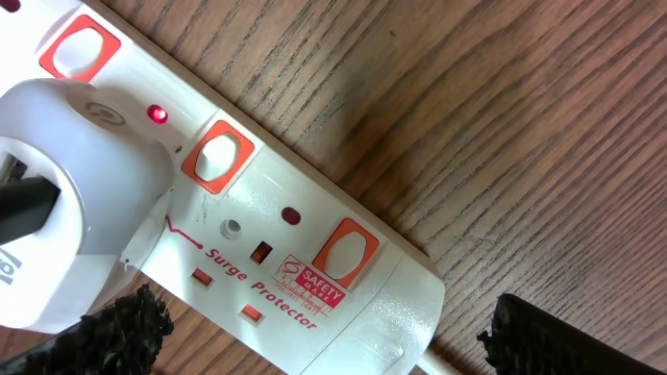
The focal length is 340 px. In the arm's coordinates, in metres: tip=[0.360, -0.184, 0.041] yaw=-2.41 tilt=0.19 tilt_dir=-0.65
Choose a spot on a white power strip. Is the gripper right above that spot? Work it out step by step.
White power strip: pixel (274, 254)
Where the gripper would land: (332, 270)
Offset right in the image ≈ -0.021 m
Offset up in the image ≈ 0.005 m
Image right, in the arm's axes = (cos(yaw), sin(yaw)) = (cos(-2.41), sin(-2.41)) = (-0.744, -0.668)
Image up, in the arm's axes = (-sin(yaw), cos(yaw)) = (0.668, -0.744)
Move = offset right × image right + offset up × image up = -0.021 × (-0.744, -0.668) + 0.005 × (0.668, -0.744) = (0.019, 0.010) m
New position = tip + move = (0.360, -0.184) + (0.019, 0.010) = (0.379, -0.174) m
Distance to move = √(0.019² + 0.010²) = 0.021 m
Lined up (within 0.02 m)? 0.021 ≥ 0.02, so no
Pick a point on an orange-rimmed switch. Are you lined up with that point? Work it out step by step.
Orange-rimmed switch: pixel (348, 250)
Where the gripper would land: (332, 270)
Offset right in the image ≈ 0.005 m
Offset up in the image ≈ 0.007 m
Image right, in the arm's axes = (cos(yaw), sin(yaw)) = (cos(-2.41), sin(-2.41)) = (-0.744, -0.668)
Image up, in the arm's axes = (-sin(yaw), cos(yaw)) = (0.668, -0.744)
Move = offset right × image right + offset up × image up = 0.005 × (-0.744, -0.668) + 0.007 × (0.668, -0.744) = (0.001, -0.009) m
New position = tip + move = (0.360, -0.184) + (0.001, -0.009) = (0.361, -0.193) m
Distance to move = √(0.001² + (-0.009)²) = 0.009 m
Lined up (within 0.02 m)? 0.009 < 0.02, so yes
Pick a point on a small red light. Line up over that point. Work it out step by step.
Small red light: pixel (156, 113)
Where the gripper would land: (332, 270)
Offset right in the image ≈ -0.059 m
Offset up in the image ≈ 0.053 m
Image right, in the arm's axes = (cos(yaw), sin(yaw)) = (cos(-2.41), sin(-2.41)) = (-0.744, -0.668)
Image up, in the arm's axes = (-sin(yaw), cos(yaw)) = (0.668, -0.744)
Move = offset right × image right + offset up × image up = -0.059 × (-0.744, -0.668) + 0.053 × (0.668, -0.744) = (0.079, 0.000) m
New position = tip + move = (0.360, -0.184) + (0.079, 0.000) = (0.439, -0.184) m
Distance to move = √(0.079² + 0.000²) = 0.079 m
Lined up before the move (within 0.02 m)? 0.079 ≥ 0.02, so no
